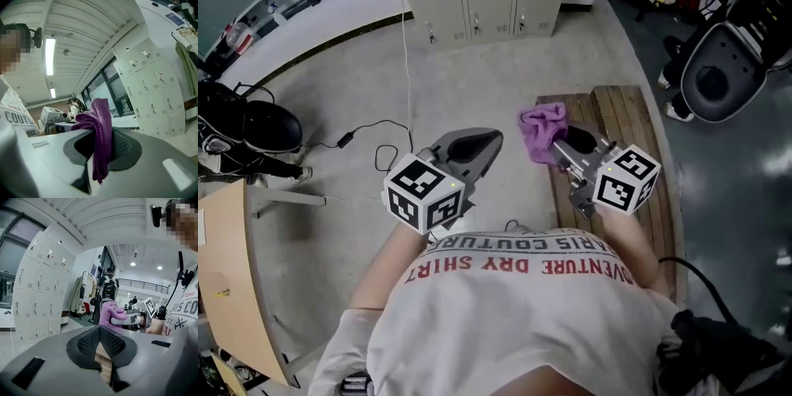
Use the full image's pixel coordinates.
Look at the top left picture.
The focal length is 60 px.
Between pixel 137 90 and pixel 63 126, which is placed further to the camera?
pixel 137 90

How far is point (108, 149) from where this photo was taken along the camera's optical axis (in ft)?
0.248

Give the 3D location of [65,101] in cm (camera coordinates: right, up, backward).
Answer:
(-264.9, -17.1, -436.8)

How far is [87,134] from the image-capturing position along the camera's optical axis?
7.5 centimetres

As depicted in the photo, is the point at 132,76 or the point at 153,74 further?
the point at 132,76

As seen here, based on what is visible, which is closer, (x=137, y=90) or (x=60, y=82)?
(x=137, y=90)

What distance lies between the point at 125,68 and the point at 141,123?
3.762 feet

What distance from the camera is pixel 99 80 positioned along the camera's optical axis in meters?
2.783

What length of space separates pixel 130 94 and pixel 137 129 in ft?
4.214

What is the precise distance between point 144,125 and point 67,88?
4.159 meters

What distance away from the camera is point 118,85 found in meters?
2.097

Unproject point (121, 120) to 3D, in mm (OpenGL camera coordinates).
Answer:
(842, -849, -2066)

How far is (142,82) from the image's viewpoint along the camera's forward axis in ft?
2.700

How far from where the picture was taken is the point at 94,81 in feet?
10.298

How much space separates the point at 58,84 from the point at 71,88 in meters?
1.016

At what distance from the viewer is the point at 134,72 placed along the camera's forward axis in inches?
35.02

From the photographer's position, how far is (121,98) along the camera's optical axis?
2070 millimetres
